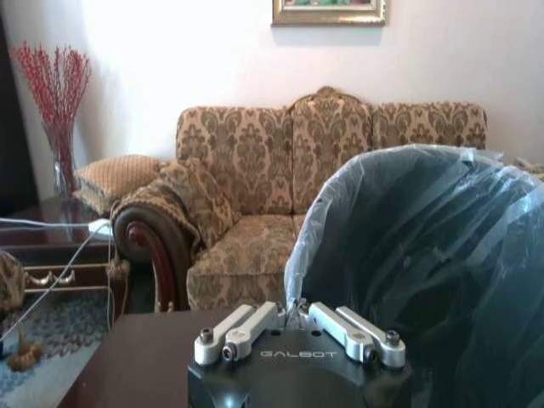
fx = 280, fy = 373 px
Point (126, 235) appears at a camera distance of 4.1 ft.
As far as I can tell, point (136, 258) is 4.2 ft from the camera.
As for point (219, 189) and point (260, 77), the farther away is point (260, 77).
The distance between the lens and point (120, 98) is 6.6 ft.
